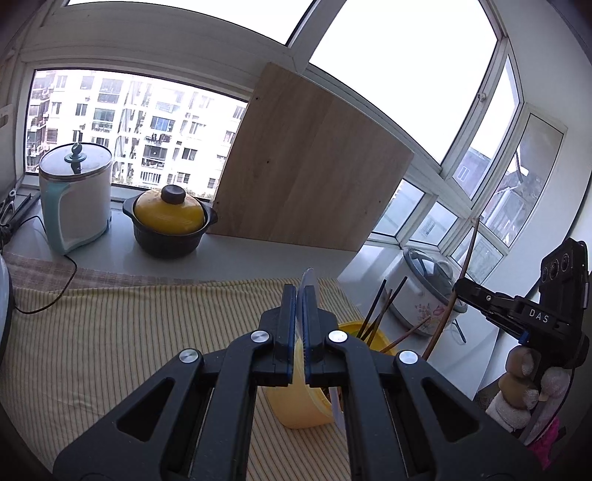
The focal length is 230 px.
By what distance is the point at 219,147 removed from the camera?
0.52 metres

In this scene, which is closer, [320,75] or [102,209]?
[102,209]

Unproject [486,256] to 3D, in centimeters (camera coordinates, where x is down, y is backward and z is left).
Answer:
(17.9, -131.8, -147.7)

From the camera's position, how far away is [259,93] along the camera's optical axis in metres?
0.39

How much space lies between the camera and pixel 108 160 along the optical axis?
295 millimetres

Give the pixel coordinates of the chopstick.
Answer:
[463, 273]

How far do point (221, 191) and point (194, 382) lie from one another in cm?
46.7

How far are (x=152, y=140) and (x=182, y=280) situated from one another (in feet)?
1.10

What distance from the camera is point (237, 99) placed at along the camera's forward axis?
446 mm

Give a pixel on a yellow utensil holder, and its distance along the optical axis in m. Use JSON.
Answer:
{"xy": [300, 405], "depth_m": 0.198}

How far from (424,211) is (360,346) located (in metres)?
1.16

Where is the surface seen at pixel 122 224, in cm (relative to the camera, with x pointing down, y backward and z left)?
(-2.2, -39.2, 38.1)

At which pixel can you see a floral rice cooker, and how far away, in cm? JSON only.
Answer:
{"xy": [426, 292], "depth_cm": 49.3}

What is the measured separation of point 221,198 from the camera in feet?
1.60

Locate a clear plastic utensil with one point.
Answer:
[307,281]

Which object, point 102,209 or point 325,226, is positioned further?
point 325,226

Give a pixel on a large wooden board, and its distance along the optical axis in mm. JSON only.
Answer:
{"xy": [311, 162], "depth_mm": 530}

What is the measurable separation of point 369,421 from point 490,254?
1.94m

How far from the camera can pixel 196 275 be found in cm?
40.5

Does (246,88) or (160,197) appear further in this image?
(246,88)

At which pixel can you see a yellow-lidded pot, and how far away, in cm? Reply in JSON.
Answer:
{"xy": [170, 222], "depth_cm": 35.8}

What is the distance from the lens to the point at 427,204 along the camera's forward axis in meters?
1.02

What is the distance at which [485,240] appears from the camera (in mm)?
1329
